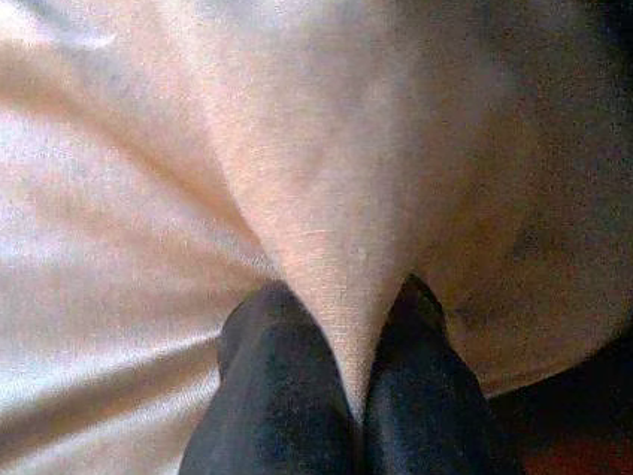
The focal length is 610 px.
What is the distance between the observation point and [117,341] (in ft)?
0.322

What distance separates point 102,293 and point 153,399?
2.0cm

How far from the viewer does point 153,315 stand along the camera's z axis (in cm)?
10.0

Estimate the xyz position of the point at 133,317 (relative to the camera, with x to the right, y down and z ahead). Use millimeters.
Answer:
(-30, 13, 100)

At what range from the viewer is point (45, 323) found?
9.9cm

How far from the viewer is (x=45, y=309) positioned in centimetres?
10.0

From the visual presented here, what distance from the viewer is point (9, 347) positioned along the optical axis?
0.099 m

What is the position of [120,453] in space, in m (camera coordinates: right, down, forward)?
(-0.032, 0.035, 0.097)

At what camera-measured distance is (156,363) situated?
99mm

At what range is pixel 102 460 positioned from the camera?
0.097 meters

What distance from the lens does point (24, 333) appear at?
0.324 feet

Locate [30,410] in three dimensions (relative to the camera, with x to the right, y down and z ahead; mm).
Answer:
(-47, 28, 98)

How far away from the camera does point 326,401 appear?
6.0cm
